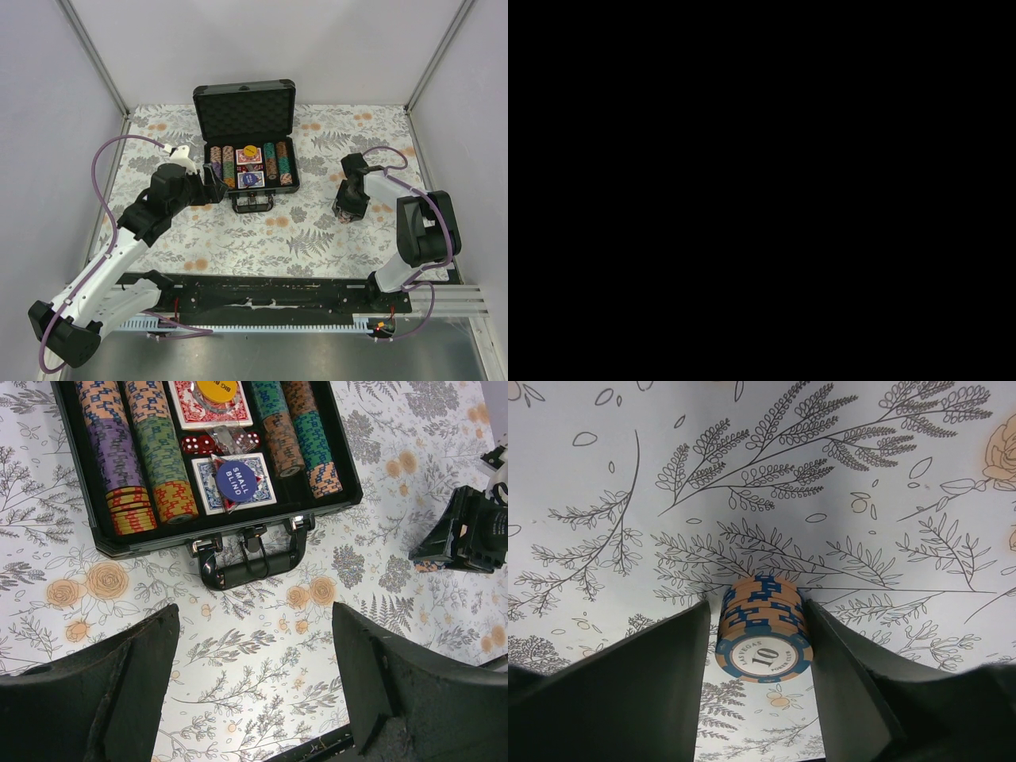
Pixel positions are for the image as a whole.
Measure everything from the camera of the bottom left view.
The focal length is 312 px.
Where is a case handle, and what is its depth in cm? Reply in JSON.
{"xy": [250, 559], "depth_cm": 37.8}
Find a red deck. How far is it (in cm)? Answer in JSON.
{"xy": [191, 409], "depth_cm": 34.9}
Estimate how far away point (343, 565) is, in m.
0.439
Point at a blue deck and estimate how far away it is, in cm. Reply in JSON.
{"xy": [258, 496], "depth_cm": 36.8}
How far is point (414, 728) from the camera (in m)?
0.071
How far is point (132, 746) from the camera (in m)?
0.094
